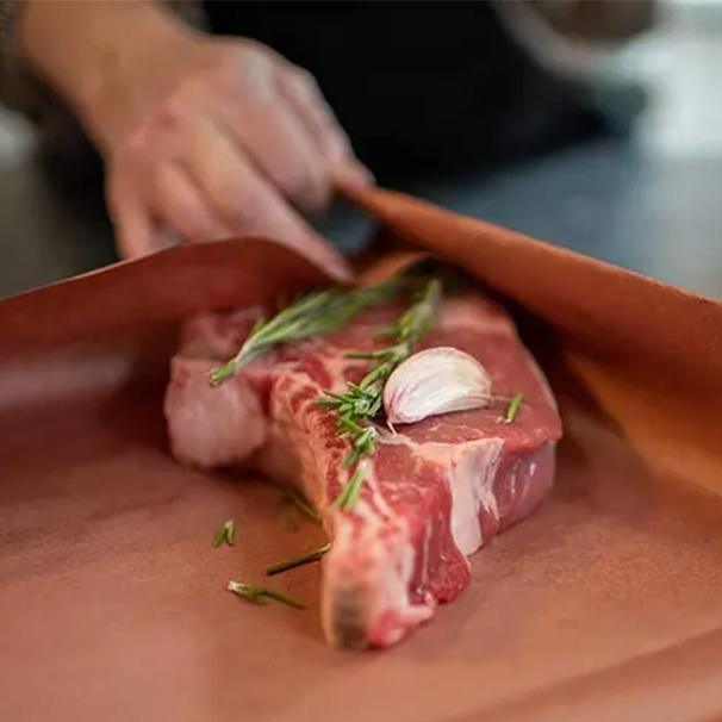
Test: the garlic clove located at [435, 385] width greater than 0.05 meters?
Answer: no
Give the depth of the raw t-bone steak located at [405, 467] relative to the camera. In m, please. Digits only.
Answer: 0.642
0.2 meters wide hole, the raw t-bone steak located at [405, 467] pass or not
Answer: yes
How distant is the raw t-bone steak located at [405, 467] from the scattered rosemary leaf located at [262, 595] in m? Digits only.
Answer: 0.059
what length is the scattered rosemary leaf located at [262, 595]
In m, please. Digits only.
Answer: 0.024
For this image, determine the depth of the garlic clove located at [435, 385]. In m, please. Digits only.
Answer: 0.671
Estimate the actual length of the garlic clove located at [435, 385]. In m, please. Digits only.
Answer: 0.034
